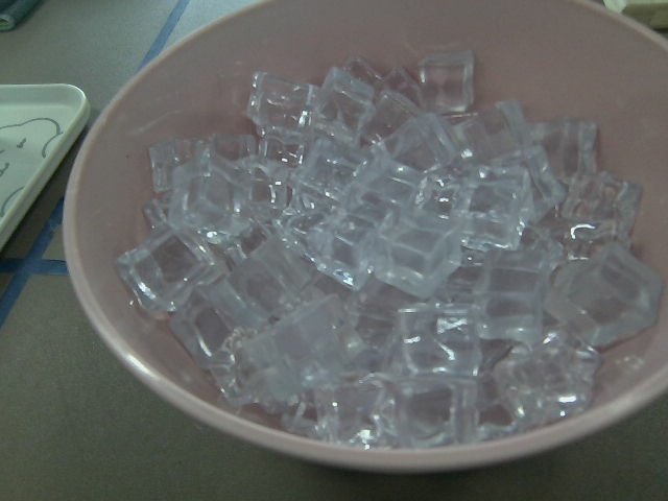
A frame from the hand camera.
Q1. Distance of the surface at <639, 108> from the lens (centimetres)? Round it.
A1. ~17 centimetres.

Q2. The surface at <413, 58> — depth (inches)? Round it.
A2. ~9 inches.

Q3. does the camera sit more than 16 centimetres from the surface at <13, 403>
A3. Yes.

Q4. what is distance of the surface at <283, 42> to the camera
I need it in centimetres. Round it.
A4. ~22 centimetres.

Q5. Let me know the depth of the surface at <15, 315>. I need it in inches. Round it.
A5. ~10 inches.

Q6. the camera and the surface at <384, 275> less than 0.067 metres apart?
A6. No.

